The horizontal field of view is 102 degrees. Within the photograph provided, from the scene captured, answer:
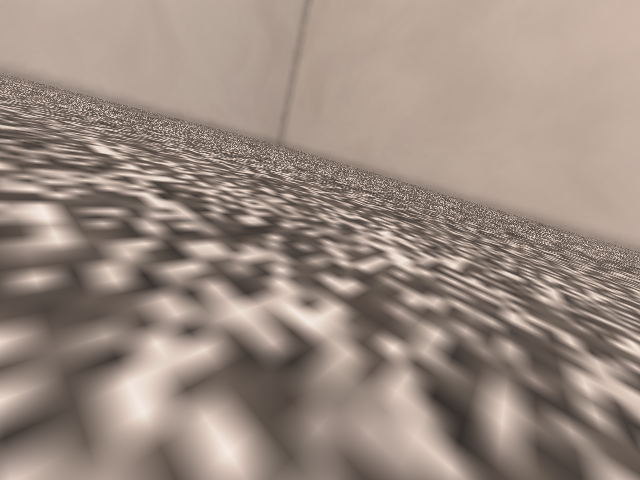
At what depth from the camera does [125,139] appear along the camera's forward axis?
21.0 centimetres

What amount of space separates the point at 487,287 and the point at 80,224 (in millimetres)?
133

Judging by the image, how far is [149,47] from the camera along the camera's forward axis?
3.224 feet

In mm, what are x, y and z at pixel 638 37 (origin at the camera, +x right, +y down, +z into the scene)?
(889, -565, 721)

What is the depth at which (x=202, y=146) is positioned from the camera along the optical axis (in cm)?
31.6

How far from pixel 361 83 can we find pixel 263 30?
554 mm

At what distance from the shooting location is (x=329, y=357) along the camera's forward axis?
4.5cm

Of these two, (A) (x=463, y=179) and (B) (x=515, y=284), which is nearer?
(B) (x=515, y=284)

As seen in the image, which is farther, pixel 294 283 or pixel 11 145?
pixel 11 145

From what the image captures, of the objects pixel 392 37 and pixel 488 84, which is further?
pixel 392 37

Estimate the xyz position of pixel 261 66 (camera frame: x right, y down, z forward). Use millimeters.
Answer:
(-303, -898, 1337)

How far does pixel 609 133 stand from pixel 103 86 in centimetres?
166.9

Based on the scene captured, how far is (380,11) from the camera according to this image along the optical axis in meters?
1.15

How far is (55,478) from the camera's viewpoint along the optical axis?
2.3cm

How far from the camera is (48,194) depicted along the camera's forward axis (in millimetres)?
76

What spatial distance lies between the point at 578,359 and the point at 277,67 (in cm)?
168.0

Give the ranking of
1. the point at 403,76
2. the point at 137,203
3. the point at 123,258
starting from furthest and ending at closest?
the point at 403,76 → the point at 137,203 → the point at 123,258

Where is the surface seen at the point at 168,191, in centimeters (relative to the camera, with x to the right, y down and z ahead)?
(-6.4, -2.1, 11.0)

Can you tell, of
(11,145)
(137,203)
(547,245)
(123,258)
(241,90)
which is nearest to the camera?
(123,258)

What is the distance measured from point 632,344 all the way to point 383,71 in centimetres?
136.0

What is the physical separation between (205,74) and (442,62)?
1009mm

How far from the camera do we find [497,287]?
0.10 meters

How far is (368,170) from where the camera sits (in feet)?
4.15
